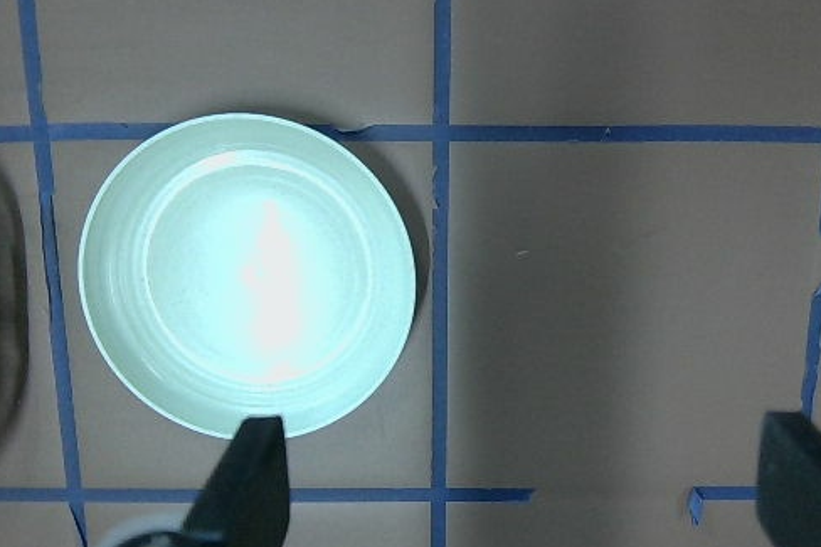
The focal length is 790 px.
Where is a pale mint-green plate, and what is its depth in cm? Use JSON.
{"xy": [246, 258], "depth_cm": 47.2}
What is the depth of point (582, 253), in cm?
48.1
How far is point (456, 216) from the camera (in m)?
0.476
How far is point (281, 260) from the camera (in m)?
0.473
